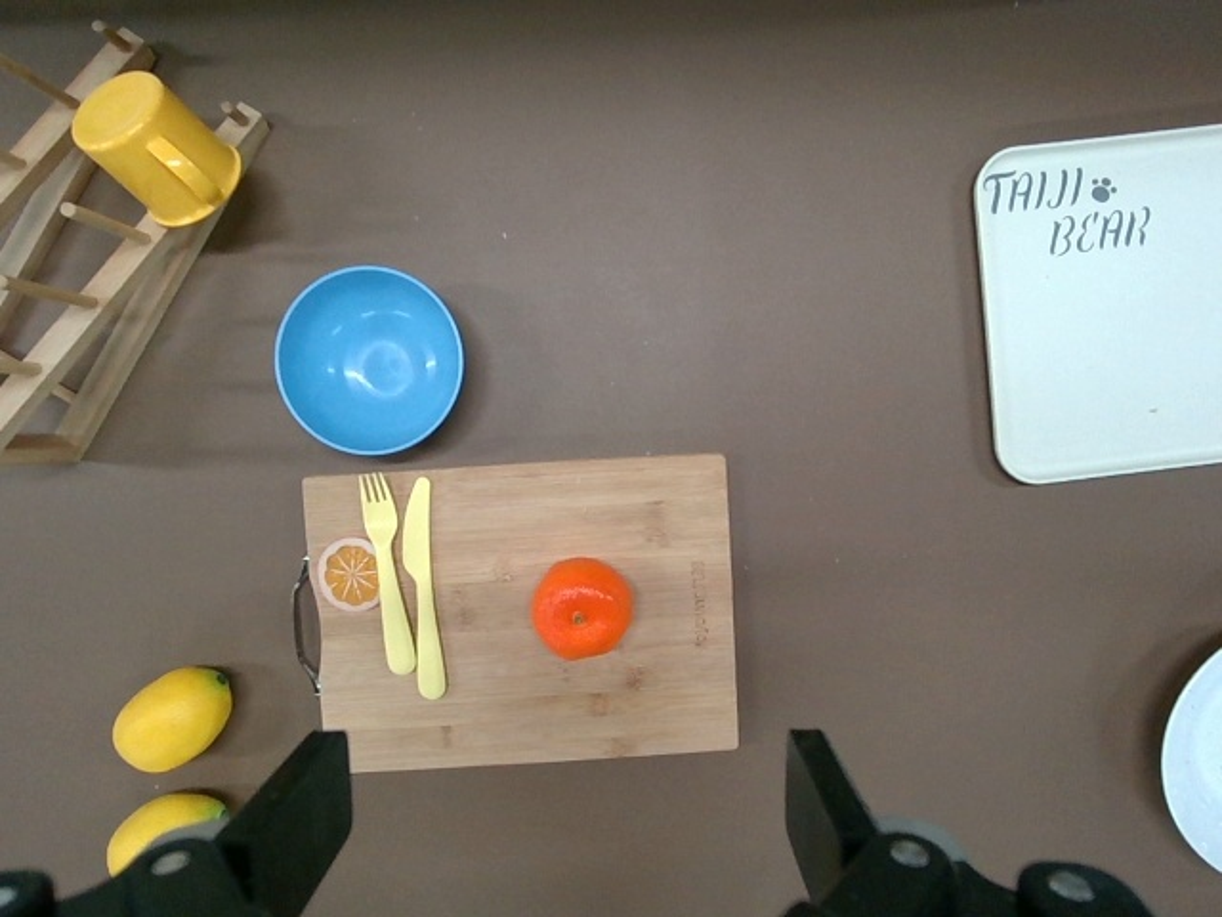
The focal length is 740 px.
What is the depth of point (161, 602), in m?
0.583
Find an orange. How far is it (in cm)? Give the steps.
Pixel: (583, 597)
Edge pixels: (583, 558), (583, 658)
Apparent size = 658 - 558 = 100 px
Physical size ≈ 7.1 cm
Depth = focal length * physical size / apparent size = 740 * 7.1 / 100 = 52.5 cm
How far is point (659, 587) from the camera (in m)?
0.579
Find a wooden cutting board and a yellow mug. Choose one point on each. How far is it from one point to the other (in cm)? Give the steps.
Wooden cutting board: pixel (520, 705), depth ≈ 58.2 cm
Yellow mug: pixel (134, 125), depth ≈ 44.6 cm
Offset in the image plane ≈ 45.2 cm
Depth offset = 58.2 - 44.6 = 13.6 cm
Distance = sqrt(offset in the image plane^2 + depth offset^2) = sqrt(45.2^2 + 13.6^2) = 47.2 cm
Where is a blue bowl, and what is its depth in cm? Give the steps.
Pixel: (367, 342)
Edge pixels: (275, 360), (463, 360)
Apparent size = 463 - 275 = 188 px
Physical size ≈ 13.1 cm
Depth = focal length * physical size / apparent size = 740 * 13.1 / 188 = 51.6 cm
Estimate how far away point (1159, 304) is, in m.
0.584
